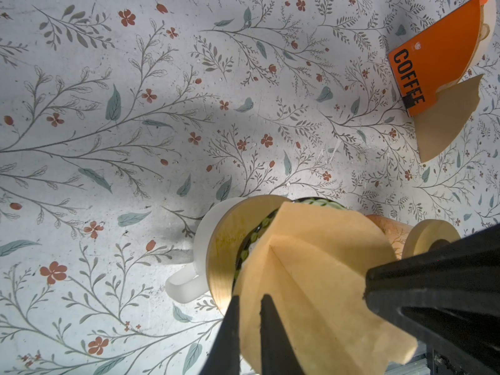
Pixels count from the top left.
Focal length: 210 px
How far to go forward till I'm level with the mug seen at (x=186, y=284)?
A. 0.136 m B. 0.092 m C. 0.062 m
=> C
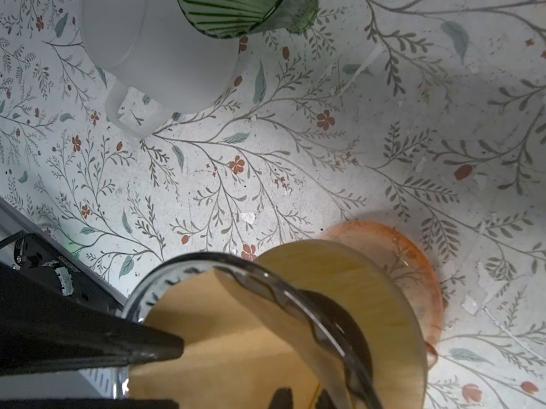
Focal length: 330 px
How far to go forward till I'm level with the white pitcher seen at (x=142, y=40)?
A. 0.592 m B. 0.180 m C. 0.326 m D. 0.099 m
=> B
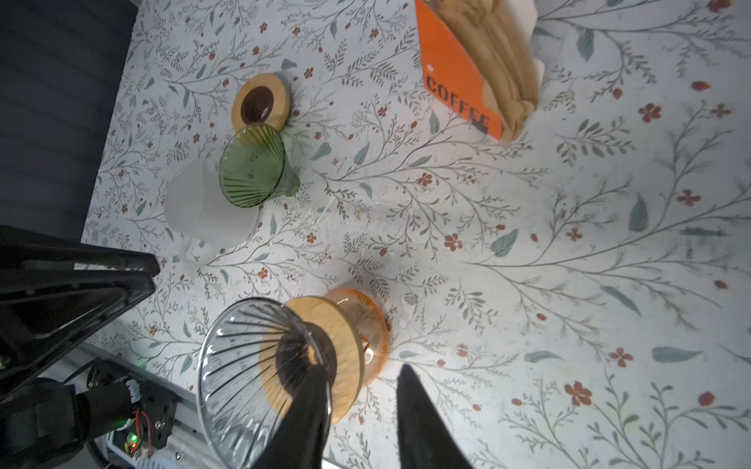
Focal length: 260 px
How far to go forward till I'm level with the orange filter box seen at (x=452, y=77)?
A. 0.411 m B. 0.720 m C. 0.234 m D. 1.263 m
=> C
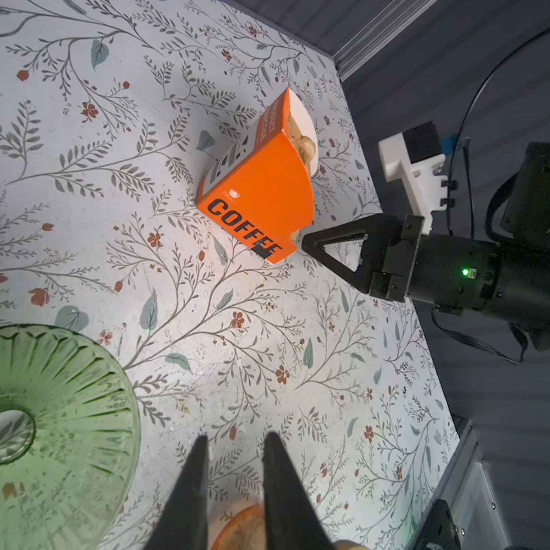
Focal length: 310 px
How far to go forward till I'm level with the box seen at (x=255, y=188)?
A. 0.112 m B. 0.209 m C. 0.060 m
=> B
